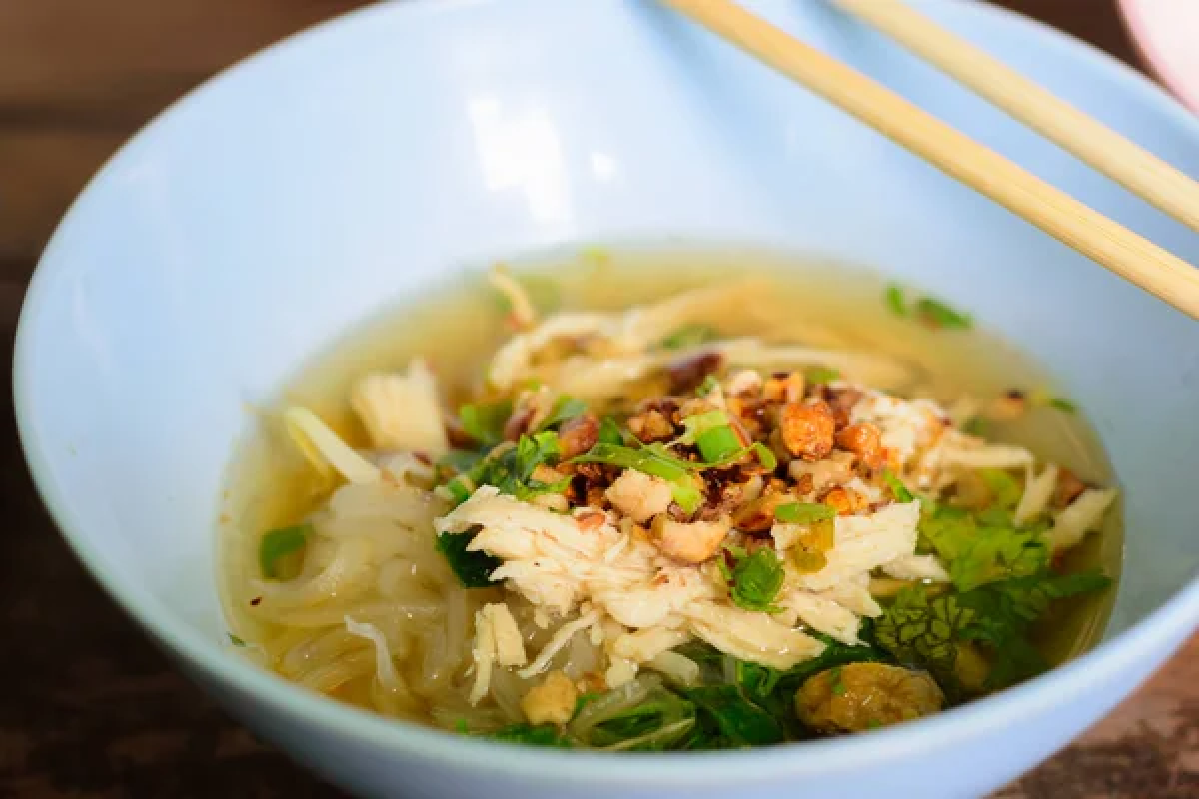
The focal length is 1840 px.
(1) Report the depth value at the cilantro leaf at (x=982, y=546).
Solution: about 9.9 inches
